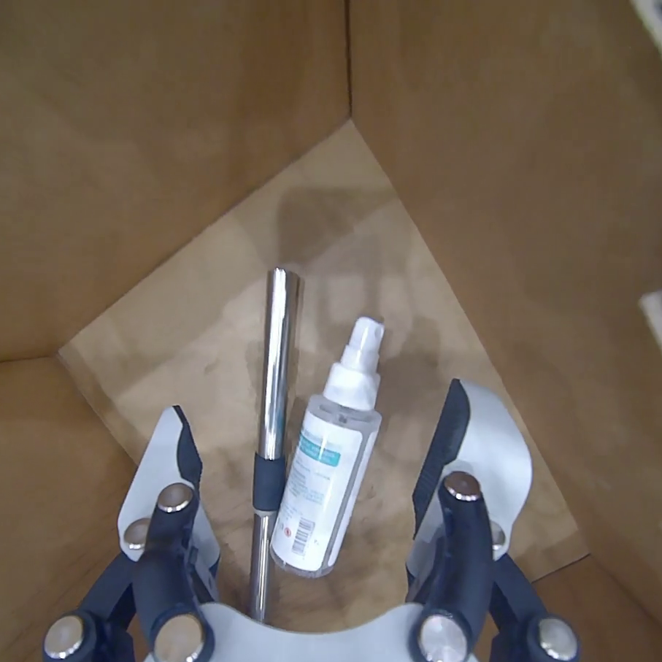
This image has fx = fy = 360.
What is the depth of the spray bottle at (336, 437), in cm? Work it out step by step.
Real size ~ 13.7 cm
Edges: (296, 574), (372, 319)
Apparent size = sqrt((372 - 296)**2 + (574 - 319)**2) = 266 px
Distance from the camera = focal length * real size / apparent size = 360 * 13.7 / 266 = 18.5 cm
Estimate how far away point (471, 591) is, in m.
0.065
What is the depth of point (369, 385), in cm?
17.7
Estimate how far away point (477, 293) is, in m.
0.156
